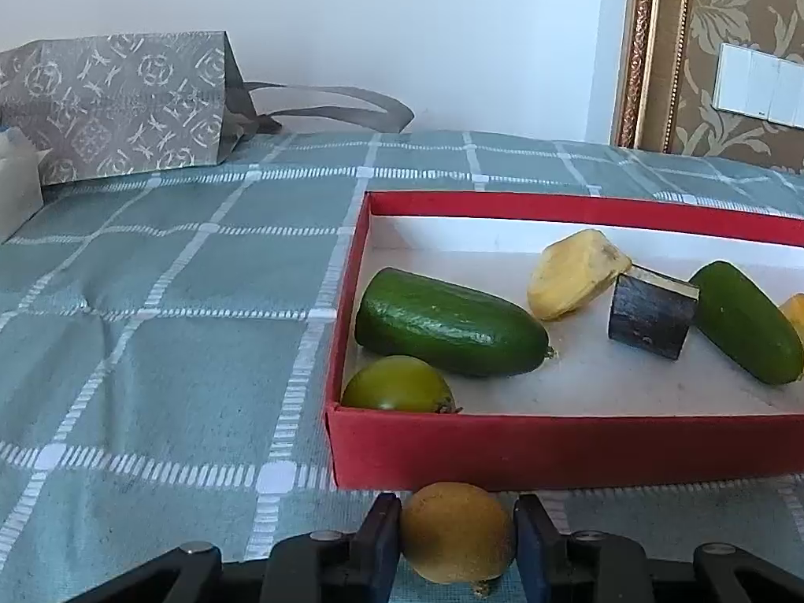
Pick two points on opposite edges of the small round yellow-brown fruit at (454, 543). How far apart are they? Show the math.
Physical size ≈ 2.5 cm
Endpoints: (443, 582), (471, 485)
Apparent size = √((471 − 443)² + (582 − 485)²) = 101 px
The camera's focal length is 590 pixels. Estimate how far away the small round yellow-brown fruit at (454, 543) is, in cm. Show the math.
Distance from the camera = focal length × physical size ÷ apparent size = 590 × 2.5 ÷ 101 = 14.6 cm
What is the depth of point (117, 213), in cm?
37.1
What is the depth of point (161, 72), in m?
0.397
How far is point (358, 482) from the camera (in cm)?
17.7
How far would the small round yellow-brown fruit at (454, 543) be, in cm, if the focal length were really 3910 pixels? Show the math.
Distance from the camera = focal length × physical size ÷ apparent size = 3910 × 2.5 ÷ 101 = 96.8 cm
